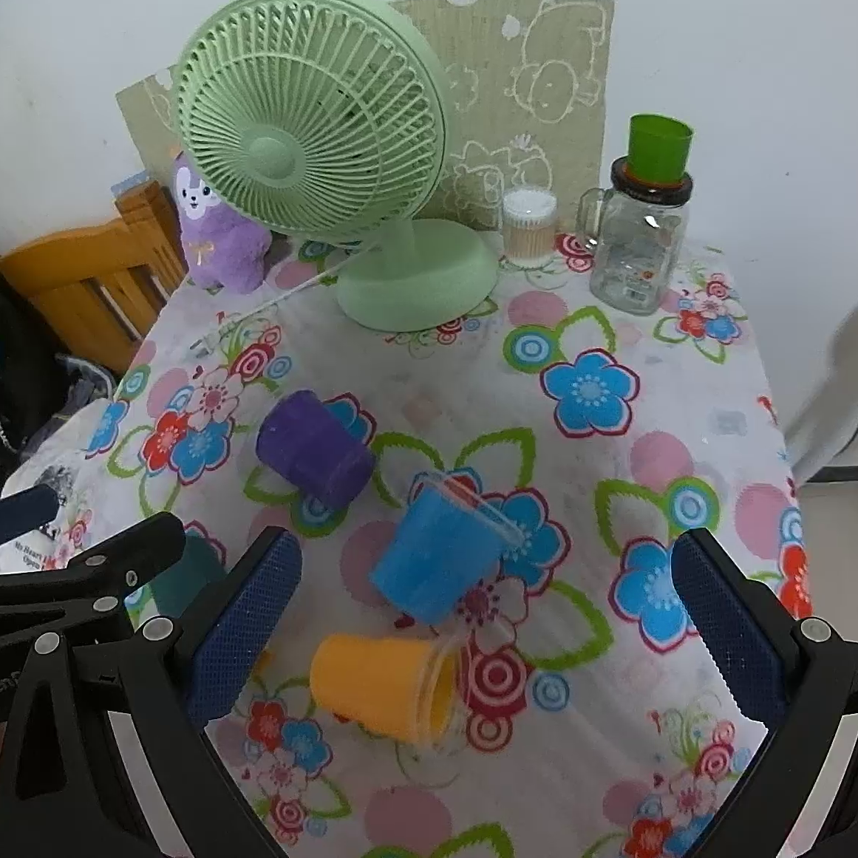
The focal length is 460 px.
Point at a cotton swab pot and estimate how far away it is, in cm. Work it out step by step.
Pixel: (529, 226)
Edges: (500, 227), (556, 227)
Size in the image = 556 - 500 = 56 px
Physical size ~ 5.7 cm
Distance from the camera = focal length * physical size / size in the image = 460 * 5.7 / 56 = 46.8 cm
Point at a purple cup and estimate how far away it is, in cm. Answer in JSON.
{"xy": [312, 448], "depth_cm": 30.1}
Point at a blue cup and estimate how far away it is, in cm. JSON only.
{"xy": [441, 554], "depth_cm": 25.3}
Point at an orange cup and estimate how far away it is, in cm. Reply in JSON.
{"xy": [383, 684], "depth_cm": 20.4}
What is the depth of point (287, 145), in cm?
23.3
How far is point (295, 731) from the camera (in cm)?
23.4
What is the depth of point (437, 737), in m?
0.23
